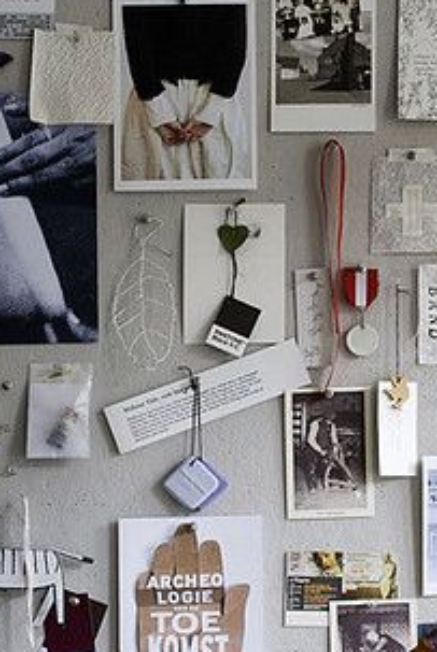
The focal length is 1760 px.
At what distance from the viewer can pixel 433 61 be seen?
84.3 inches

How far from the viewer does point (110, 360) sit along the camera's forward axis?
213 centimetres

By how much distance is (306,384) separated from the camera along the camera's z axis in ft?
6.98

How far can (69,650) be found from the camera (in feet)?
6.89

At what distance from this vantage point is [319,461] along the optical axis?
212 centimetres

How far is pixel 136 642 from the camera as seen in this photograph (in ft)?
6.88

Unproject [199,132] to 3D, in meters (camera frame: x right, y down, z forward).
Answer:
(-0.02, -0.23, 2.14)

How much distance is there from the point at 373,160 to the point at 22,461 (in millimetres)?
560

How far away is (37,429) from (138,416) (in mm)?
123

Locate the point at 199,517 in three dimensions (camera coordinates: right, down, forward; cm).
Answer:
(-2, 23, 212)

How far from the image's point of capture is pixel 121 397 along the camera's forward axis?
83.8 inches

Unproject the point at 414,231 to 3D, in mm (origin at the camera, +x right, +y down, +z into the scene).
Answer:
(236, -114, 2133)

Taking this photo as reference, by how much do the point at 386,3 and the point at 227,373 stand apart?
19.2 inches

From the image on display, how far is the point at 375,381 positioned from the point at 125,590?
1.29 ft

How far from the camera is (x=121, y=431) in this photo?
212 centimetres

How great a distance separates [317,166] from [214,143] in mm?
128

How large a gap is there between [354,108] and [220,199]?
0.64 ft

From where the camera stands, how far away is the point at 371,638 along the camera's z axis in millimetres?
2103
